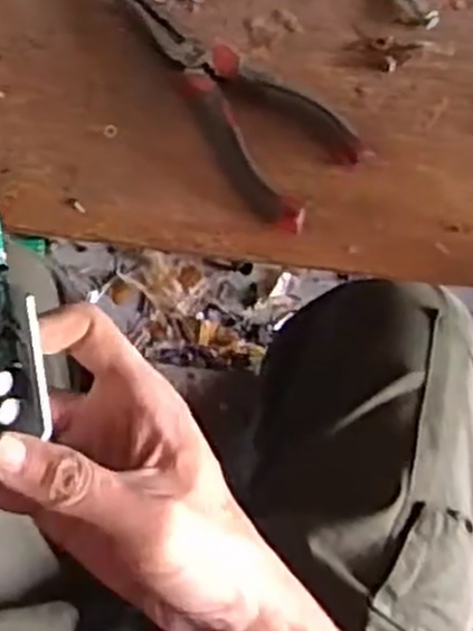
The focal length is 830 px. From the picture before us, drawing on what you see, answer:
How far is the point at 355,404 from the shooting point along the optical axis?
1.842 feet

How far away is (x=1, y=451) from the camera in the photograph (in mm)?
287

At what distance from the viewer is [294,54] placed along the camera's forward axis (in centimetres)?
42.1

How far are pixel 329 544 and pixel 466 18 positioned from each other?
0.31 meters

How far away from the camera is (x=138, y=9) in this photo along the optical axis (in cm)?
41.1

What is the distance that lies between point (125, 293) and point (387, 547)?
663 millimetres

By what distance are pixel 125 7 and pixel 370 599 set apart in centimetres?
36.0

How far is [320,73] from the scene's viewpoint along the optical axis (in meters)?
0.42

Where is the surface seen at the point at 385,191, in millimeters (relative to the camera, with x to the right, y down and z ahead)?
(71, -61, 410)

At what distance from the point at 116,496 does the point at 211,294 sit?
2.771 feet

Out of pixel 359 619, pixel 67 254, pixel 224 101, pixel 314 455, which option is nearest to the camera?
pixel 224 101

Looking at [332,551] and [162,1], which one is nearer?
[162,1]

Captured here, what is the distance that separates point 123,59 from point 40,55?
4.4 cm

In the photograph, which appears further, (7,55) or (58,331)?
(7,55)

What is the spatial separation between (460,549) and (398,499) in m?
0.05

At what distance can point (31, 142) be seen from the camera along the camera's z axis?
40.3 cm

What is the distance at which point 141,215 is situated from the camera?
40.5cm

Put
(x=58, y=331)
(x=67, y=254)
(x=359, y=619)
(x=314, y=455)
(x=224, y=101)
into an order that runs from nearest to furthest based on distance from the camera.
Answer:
(x=58, y=331), (x=224, y=101), (x=359, y=619), (x=314, y=455), (x=67, y=254)

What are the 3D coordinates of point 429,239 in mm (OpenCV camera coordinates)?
(91, -37, 410)

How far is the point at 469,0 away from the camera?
0.43 m

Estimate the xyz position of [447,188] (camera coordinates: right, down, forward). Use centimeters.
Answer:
(10.0, -6.2, 41.3)

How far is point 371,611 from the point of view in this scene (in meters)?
0.51

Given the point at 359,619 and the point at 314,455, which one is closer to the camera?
the point at 359,619
